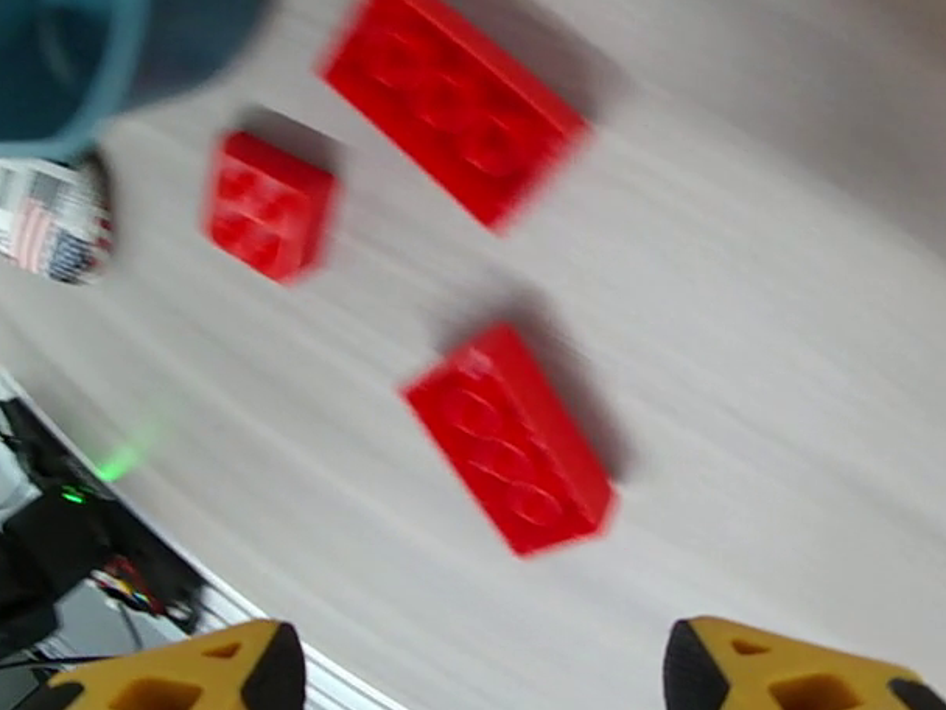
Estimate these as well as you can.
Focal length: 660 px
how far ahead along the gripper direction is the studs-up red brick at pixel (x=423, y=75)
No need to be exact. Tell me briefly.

Something like 10 cm.

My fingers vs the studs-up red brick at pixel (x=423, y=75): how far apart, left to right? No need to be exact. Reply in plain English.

For the studs-up red brick at pixel (x=423, y=75): 2 cm to the left.

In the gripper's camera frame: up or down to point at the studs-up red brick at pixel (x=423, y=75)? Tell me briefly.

In the picture, up.

